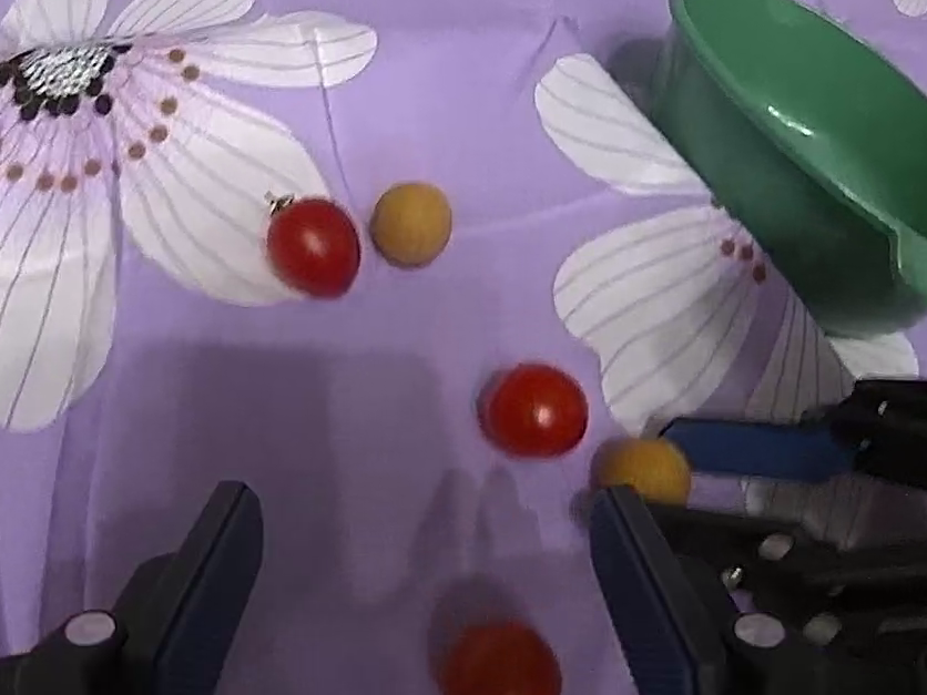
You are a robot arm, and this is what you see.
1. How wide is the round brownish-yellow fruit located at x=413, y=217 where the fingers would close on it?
~27 millimeters
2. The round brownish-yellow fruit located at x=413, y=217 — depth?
~217 millimeters
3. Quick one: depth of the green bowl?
~348 millimeters
